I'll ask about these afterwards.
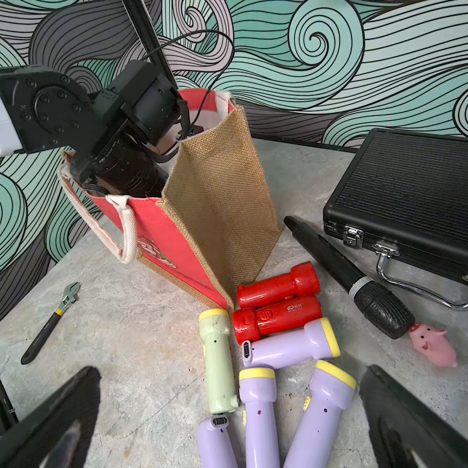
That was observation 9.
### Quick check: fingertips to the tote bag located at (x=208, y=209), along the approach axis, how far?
267mm.

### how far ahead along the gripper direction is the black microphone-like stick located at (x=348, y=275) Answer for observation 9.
238mm.

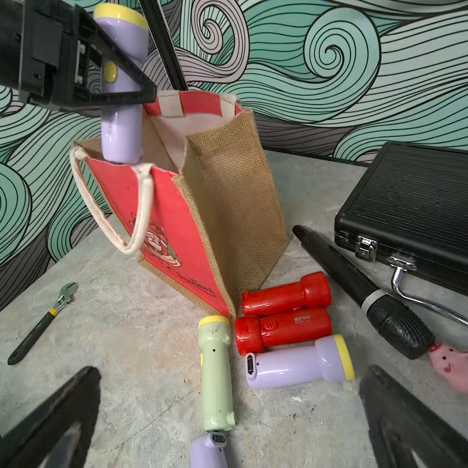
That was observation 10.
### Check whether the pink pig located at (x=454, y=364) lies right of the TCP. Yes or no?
Yes.

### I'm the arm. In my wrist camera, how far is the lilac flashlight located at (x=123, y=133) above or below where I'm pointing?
52mm up.

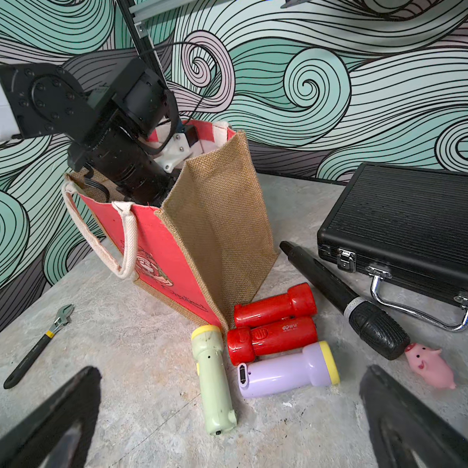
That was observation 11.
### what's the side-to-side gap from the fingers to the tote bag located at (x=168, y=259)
74mm to the left.

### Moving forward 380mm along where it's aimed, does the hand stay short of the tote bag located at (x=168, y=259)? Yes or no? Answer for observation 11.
No.

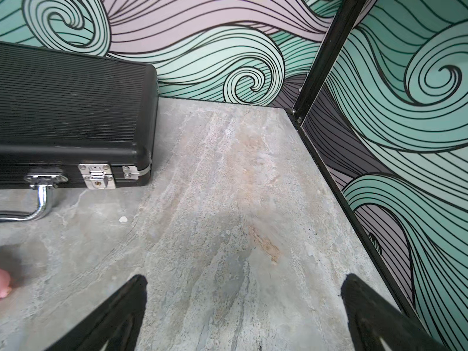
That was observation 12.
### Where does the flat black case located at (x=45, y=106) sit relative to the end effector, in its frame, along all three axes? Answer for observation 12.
219mm to the left, 52mm up and 163mm forward.

